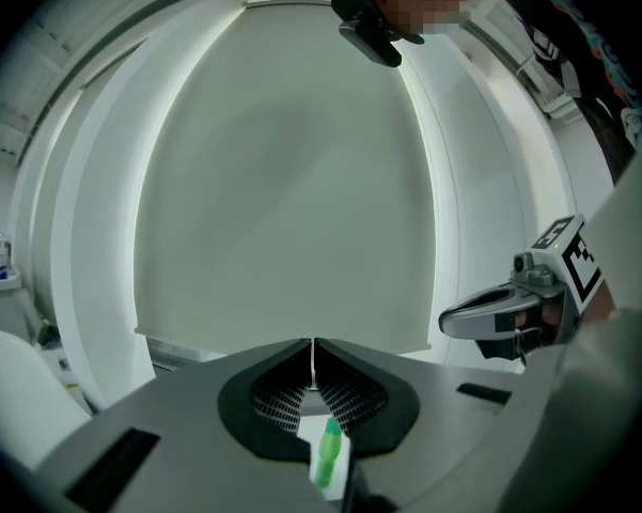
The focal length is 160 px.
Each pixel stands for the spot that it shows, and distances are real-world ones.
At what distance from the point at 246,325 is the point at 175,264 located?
0.24 meters

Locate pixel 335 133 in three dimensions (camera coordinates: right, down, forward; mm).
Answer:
(39, -307, 347)

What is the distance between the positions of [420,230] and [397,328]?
10.22 inches

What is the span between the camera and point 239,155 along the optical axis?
1.091ft

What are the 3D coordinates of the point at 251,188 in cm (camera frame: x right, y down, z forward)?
(-15.8, -15.7, 33.7)

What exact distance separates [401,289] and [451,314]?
243 millimetres

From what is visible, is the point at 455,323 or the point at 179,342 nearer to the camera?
the point at 455,323

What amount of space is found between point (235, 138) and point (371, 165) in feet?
1.14

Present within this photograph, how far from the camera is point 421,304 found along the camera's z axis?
38.5 cm

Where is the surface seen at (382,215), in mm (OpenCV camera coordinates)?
(143, -95, 357)

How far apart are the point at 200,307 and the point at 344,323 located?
36.2cm

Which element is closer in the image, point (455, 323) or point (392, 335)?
point (455, 323)

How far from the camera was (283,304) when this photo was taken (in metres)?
0.35

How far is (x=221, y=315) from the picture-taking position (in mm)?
340

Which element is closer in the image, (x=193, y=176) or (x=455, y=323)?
(x=455, y=323)

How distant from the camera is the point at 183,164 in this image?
31.8 centimetres

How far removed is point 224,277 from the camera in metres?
0.34

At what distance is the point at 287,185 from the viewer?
343mm

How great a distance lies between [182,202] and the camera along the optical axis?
0.32m

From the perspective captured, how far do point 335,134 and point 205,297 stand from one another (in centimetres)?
51.6

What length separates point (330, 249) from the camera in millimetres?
355
